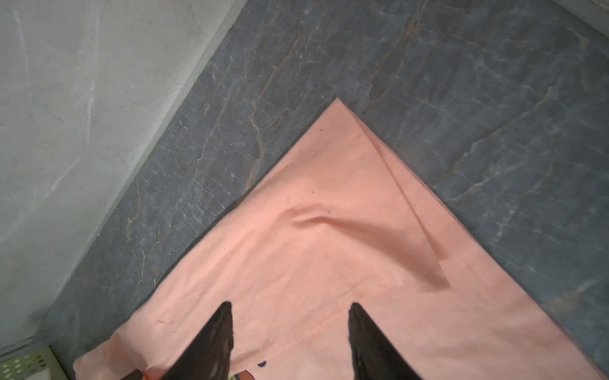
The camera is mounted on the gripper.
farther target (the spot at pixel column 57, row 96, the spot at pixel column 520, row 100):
The spot at pixel column 57, row 96
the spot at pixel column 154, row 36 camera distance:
25 cm
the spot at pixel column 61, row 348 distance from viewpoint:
49 cm
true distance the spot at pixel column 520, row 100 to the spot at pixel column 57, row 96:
43 cm
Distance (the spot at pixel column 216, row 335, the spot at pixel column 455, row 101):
21 cm
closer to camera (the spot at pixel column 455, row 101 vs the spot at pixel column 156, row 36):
The spot at pixel column 455, row 101
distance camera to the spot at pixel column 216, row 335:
7 cm
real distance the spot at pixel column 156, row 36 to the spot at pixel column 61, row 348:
68 cm
